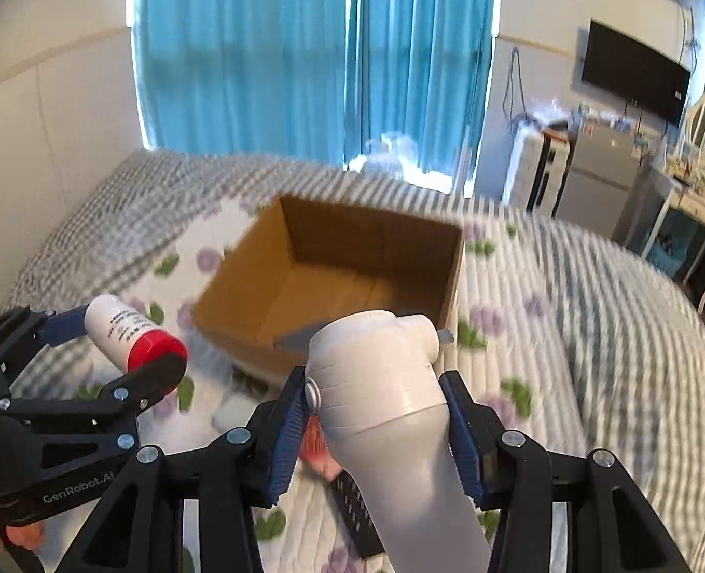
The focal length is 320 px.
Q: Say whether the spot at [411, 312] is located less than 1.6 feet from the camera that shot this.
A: yes
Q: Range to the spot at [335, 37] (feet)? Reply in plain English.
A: From where the picture was taken, the spot at [335, 37] is about 5.0 feet away.
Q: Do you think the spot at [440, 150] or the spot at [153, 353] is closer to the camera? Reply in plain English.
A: When the spot at [440, 150] and the spot at [153, 353] are compared by distance to the camera, the closer is the spot at [153, 353].
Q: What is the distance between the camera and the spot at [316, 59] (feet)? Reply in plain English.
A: The camera sees the spot at [316, 59] at a depth of 4.9 feet.
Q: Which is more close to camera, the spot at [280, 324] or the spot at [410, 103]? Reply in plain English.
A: The nearer to the camera, of the spot at [280, 324] and the spot at [410, 103], is the spot at [280, 324].
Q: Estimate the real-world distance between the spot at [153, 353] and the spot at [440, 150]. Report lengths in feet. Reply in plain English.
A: The real-world distance between the spot at [153, 353] and the spot at [440, 150] is approximately 7.4 feet.
